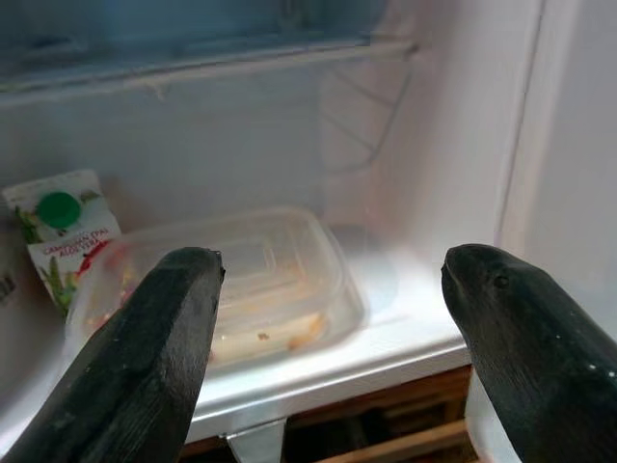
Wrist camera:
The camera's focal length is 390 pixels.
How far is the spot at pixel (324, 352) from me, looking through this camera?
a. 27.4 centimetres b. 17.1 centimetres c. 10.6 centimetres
a
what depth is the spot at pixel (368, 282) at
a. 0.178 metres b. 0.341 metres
b
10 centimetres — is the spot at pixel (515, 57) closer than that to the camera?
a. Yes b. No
b
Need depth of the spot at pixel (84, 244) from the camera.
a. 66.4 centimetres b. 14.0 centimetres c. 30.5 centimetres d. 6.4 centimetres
c
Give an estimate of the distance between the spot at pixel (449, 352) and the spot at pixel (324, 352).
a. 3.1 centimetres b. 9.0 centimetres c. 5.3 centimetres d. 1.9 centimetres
b
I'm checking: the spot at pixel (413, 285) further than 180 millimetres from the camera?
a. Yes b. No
a
